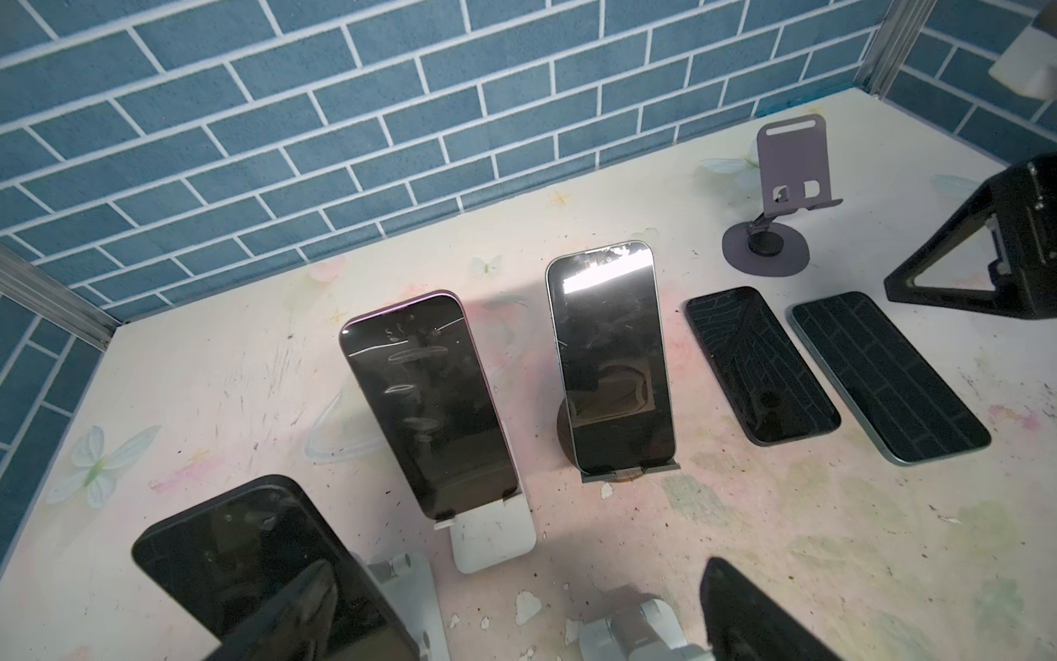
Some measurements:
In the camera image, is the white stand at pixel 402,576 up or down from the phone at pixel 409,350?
down
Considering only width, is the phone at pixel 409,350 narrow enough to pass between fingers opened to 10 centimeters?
Yes.
